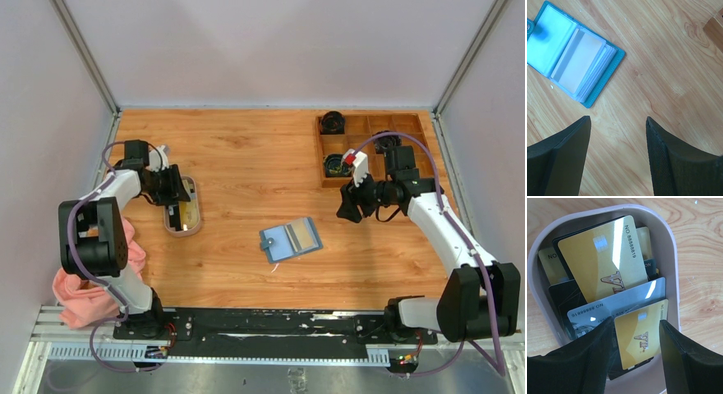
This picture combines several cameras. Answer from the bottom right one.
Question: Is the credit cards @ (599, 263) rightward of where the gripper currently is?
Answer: no

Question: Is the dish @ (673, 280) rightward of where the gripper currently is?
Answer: yes

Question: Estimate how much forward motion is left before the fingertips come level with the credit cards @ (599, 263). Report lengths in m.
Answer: 0.018 m

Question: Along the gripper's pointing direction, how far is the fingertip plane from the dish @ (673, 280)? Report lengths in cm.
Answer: 2.2 cm

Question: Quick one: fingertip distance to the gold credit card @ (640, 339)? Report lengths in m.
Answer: 0.035 m

